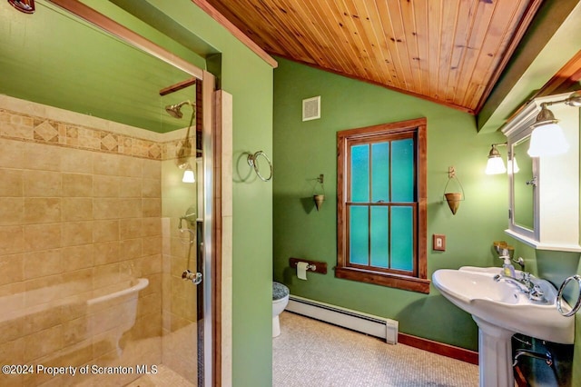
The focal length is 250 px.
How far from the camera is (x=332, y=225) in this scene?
8.93 ft

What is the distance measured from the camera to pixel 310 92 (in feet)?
9.40

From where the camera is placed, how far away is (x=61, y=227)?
1.45 m

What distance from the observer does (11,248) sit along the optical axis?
1.29 metres

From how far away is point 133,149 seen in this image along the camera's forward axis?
171cm

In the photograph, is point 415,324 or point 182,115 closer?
point 182,115

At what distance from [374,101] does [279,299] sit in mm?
2148

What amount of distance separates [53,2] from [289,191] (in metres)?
2.43

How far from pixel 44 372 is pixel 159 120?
161 cm

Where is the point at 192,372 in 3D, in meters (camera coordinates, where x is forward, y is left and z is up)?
(1.33, 0.54, -0.97)

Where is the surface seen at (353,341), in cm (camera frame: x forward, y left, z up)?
(234, -60, -141)

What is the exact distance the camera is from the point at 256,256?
56.4 inches

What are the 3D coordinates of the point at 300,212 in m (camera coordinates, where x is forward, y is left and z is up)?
(2.94, -0.11, -0.22)

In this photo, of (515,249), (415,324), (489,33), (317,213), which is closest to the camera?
(489,33)

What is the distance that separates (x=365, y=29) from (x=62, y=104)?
5.91 feet

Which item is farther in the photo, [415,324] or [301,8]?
[415,324]

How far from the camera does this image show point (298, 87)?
2.97 meters

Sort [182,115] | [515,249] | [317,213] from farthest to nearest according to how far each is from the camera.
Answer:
[317,213]
[515,249]
[182,115]

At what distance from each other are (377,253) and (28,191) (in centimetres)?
267

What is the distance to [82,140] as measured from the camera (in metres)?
1.53

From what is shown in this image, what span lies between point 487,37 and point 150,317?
2.53 metres

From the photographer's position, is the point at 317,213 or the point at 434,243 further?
the point at 317,213

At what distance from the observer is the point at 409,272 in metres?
2.32
